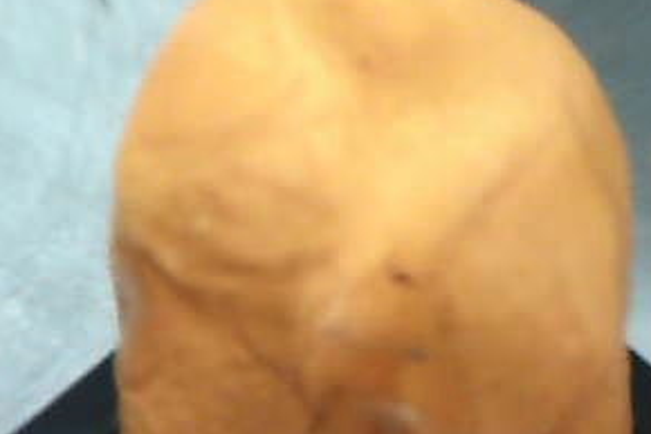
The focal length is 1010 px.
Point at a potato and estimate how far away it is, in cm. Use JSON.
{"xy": [371, 185], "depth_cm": 8.7}
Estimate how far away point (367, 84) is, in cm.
9.1
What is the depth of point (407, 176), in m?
0.087
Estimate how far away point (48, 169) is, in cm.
20.1
